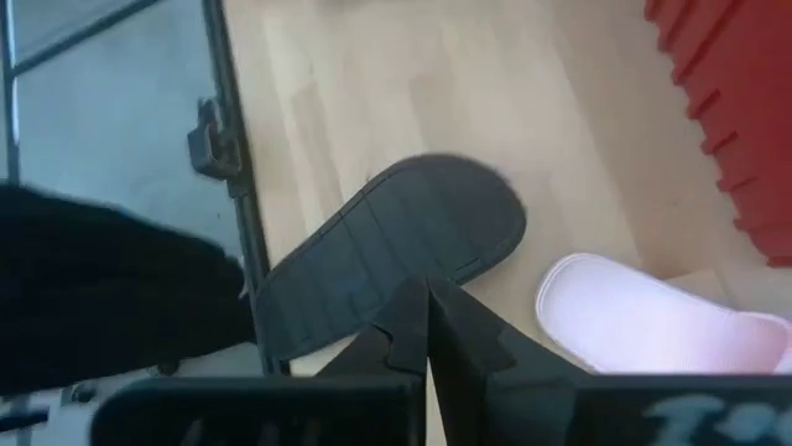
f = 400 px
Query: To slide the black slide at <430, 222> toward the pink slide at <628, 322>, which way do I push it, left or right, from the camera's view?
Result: right
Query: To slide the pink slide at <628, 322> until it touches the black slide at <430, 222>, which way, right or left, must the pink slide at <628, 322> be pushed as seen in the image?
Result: left
